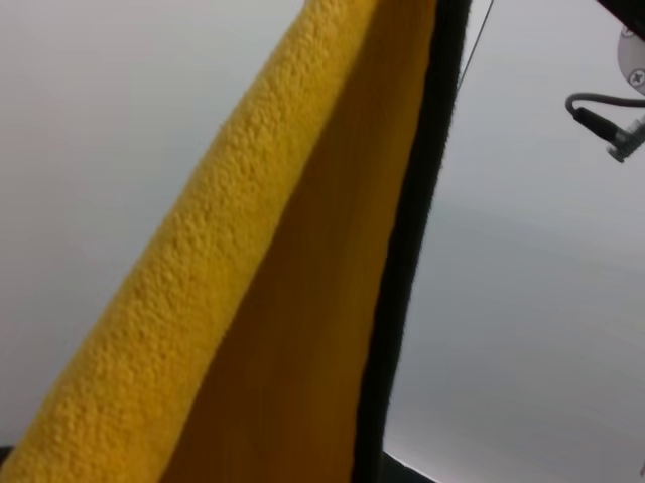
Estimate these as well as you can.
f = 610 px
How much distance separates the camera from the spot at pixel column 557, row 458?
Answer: Roughly 76.3 cm.
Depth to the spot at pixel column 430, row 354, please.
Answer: Roughly 84.3 cm.
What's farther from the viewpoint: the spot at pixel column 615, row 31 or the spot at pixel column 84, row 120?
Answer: The spot at pixel column 615, row 31.
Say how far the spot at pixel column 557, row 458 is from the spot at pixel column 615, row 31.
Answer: Roughly 56.8 cm.
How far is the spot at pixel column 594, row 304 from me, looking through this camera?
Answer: Roughly 78.0 cm.
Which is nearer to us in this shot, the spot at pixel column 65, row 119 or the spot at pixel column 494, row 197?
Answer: The spot at pixel column 65, row 119.
